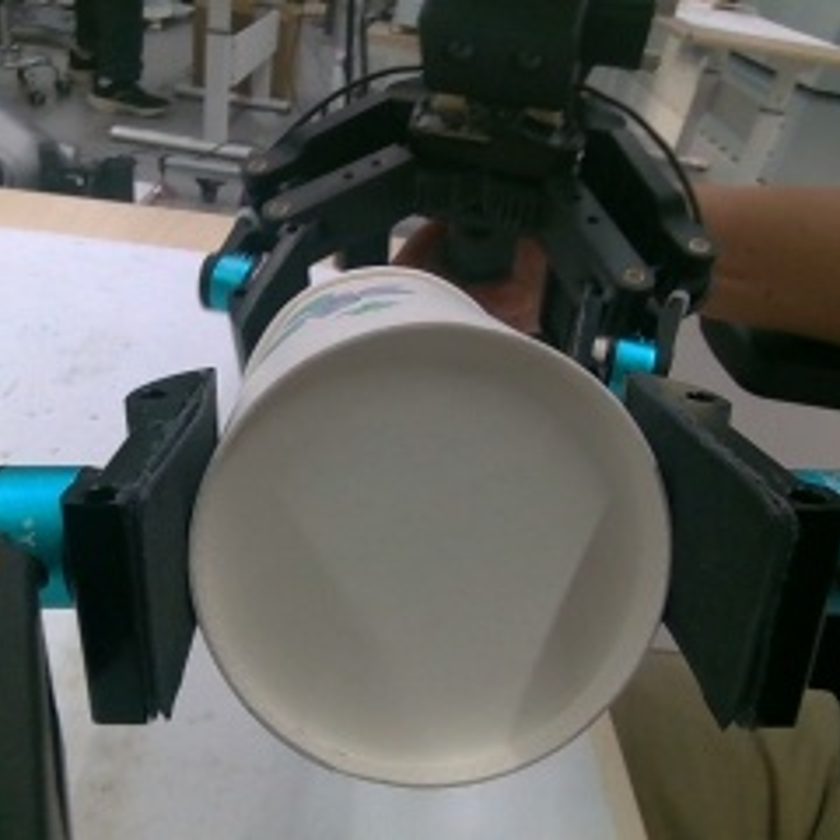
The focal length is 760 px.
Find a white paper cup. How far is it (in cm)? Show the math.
Pixel: (428, 533)
Edges: (222, 441), (641, 651)
Size in pixels = √((641 − 222)² + (651 − 441)²) = 469 px
Real size ≈ 5.4 cm
Depth = focal length × real size ÷ size in pixels = 760 × 5.4 ÷ 469 = 8.8 cm
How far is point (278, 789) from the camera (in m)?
0.215
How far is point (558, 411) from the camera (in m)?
0.085
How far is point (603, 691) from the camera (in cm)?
8.8
